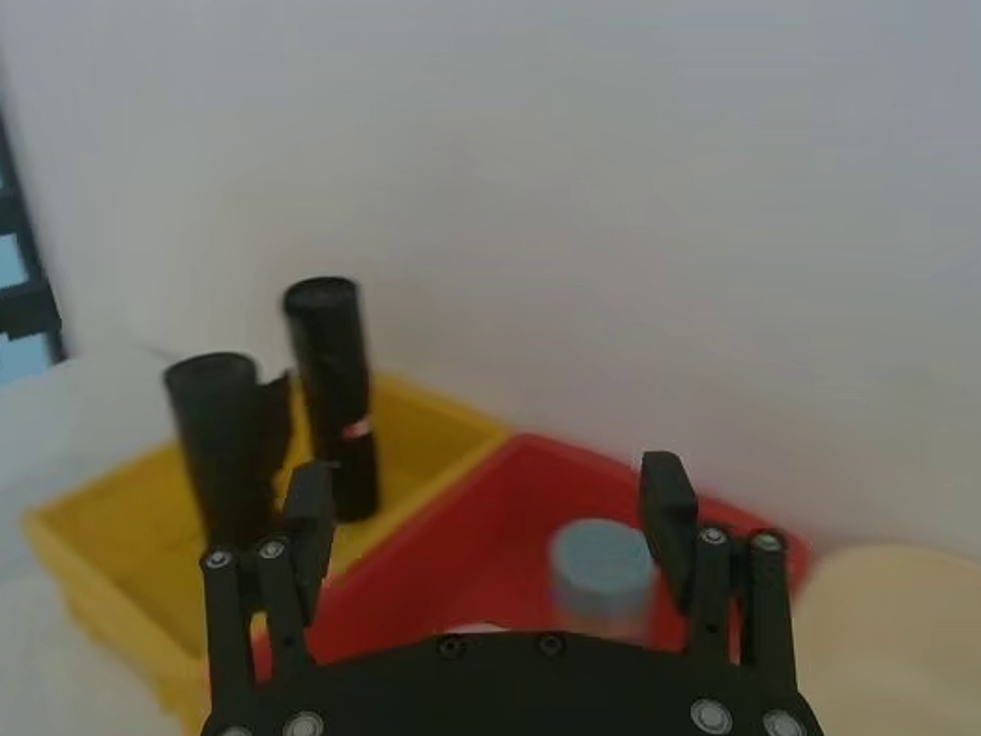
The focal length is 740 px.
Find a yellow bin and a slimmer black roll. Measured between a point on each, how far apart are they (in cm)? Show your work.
Yellow bin: pixel (105, 529), depth ≈ 44.1 cm
Slimmer black roll: pixel (324, 384), depth ≈ 44.4 cm
Offset in the image plane ≈ 15.9 cm
Depth offset = 44.4 - 44.1 = 0.3 cm
Total distance = √(offset in the image plane² + depth offset²) = √(15.9² + 0.3²) = 15.9 cm
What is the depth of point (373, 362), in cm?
55.7
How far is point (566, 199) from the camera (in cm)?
41.2
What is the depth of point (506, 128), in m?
0.420
